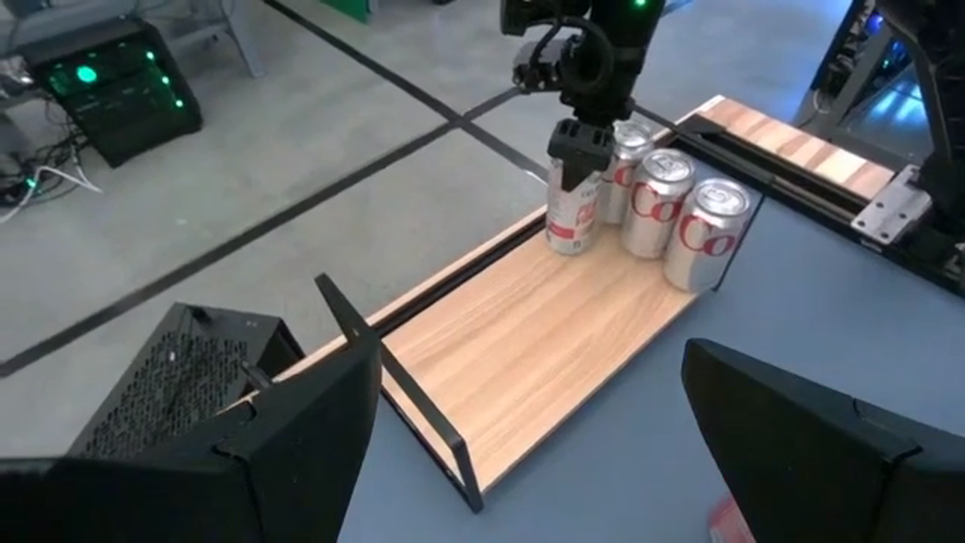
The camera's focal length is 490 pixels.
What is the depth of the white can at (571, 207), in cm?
56.5
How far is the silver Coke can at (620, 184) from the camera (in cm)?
58.0
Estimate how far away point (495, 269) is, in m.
0.61
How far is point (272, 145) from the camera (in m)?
2.27
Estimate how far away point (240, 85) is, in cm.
262.7
